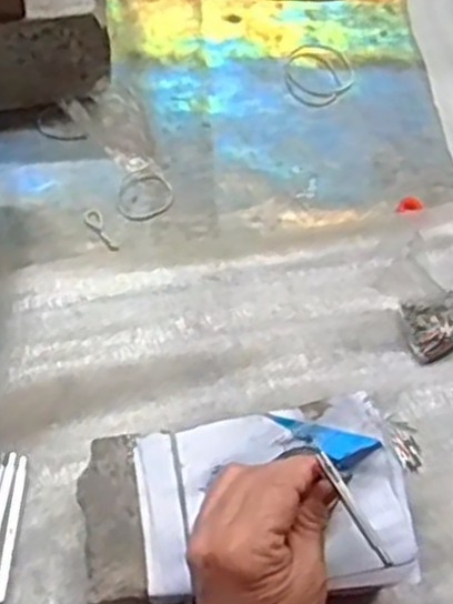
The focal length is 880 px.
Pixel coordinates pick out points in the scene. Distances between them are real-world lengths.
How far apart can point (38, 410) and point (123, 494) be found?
3.49 inches

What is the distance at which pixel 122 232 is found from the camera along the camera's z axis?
592mm

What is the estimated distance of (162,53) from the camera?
0.68 meters

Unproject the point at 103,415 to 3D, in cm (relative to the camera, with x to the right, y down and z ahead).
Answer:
(-7.3, 6.8, 51.8)

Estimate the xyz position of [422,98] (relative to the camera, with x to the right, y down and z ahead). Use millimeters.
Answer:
(148, -153, 671)

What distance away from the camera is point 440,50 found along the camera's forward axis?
2.267 feet

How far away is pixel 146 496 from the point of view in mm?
451

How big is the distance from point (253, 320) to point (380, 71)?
0.833 ft

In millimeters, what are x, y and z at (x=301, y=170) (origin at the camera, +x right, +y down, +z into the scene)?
(54, -93, 632)

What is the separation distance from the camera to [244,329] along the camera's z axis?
0.55m

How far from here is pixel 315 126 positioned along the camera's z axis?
2.143ft

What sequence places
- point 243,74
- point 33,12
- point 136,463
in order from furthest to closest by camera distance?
point 243,74
point 33,12
point 136,463

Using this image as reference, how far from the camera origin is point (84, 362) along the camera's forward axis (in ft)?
1.71

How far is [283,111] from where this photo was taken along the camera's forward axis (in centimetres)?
65.7

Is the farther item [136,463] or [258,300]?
[258,300]

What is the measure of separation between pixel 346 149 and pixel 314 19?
0.441 ft

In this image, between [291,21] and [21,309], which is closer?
[21,309]

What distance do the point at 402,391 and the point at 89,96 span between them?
0.30 meters

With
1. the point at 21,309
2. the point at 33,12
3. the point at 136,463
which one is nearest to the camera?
the point at 136,463

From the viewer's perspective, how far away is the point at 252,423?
0.47m

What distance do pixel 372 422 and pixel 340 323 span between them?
0.10 m

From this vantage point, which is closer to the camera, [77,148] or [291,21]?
[77,148]
